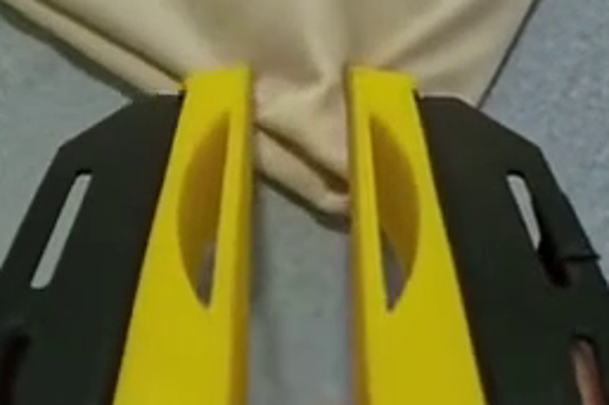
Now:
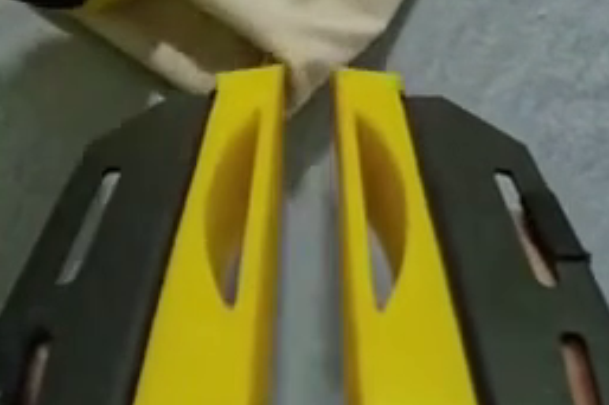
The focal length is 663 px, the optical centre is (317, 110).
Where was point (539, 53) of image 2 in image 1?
out of view
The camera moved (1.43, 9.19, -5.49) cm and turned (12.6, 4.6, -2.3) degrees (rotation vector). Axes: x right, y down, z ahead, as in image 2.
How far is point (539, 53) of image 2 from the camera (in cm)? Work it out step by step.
Match in image 1: out of view, so can't triangulate
Depth by eye ≈ 32.8 cm
